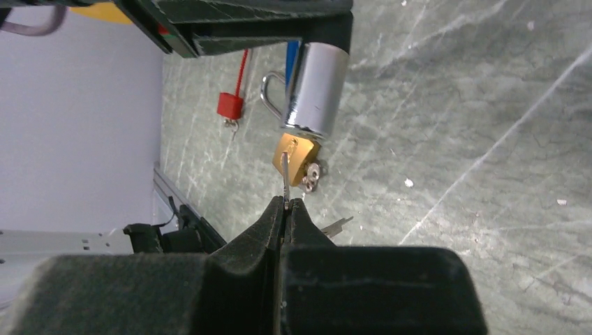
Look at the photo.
Prompt: Tell me the distance between the camera and the spot at pixel (195, 190). A rough figure will do. Spell it out.
Response: Five hundred eighty-eight millimetres.

Prompt: Which lies at a shorter distance from the camera: the spot at pixel (2, 203) or the silver lock located at (315, 87)?
Response: The silver lock located at (315, 87).

Prompt: The spot at pixel (20, 136) is it farther from camera than the spot at pixel (484, 174)? (yes/no)
Response: Yes.

Prompt: Camera distance of the spot at pixel (182, 49)? A rough figure will do. Spell it out.
Response: One hundred sixty-one millimetres.

Prompt: Estimate depth: the spot at pixel (523, 313). A rough figure will do. Spell it out.
Response: One hundred ninety-seven millimetres.

Prompt: If I'm looking through this camera, how far away is the spot at pixel (64, 148)? A rough figure will do. Spell it out.
Response: Six hundred twenty-two millimetres.

